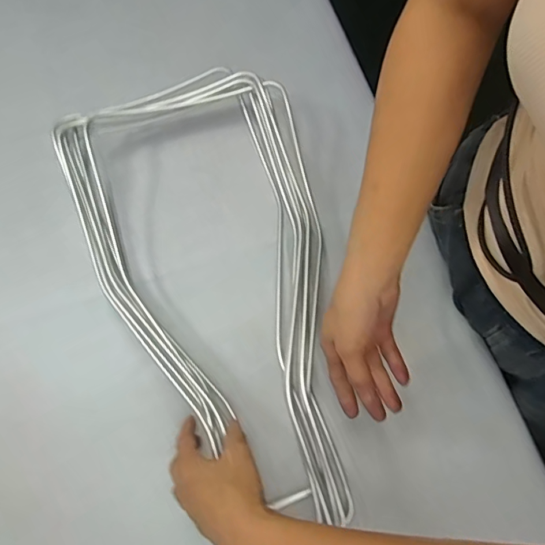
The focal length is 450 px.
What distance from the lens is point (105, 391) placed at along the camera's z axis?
0.50 meters

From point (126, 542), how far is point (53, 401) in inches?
6.65

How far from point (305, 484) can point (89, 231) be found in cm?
35.5

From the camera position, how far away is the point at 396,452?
18.26 inches

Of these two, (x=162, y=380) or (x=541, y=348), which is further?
(x=162, y=380)

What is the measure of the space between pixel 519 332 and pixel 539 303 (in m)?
0.04

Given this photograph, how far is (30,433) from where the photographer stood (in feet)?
1.65

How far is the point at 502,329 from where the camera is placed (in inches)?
15.54

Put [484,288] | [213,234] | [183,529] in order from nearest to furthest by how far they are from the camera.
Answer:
[484,288] < [183,529] < [213,234]

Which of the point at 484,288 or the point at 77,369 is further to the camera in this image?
the point at 77,369

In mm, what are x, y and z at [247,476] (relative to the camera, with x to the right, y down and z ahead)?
(-18, 150, 336)

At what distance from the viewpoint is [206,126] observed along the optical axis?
1.941 ft

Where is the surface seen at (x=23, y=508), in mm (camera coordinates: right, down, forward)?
(-264, 251, 484)

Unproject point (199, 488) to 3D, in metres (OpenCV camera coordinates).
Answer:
(-0.055, 0.162, 0.342)

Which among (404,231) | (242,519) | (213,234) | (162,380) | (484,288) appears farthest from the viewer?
(213,234)

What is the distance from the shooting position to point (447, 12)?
0.30 meters

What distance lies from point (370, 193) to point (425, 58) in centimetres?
10.0

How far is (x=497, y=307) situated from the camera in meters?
0.39

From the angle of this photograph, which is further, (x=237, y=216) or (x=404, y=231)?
(x=237, y=216)

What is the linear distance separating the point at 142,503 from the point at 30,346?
0.22 meters

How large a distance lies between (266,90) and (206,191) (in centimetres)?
14.1

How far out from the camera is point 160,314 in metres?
0.51

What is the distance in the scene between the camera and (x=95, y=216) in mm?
516
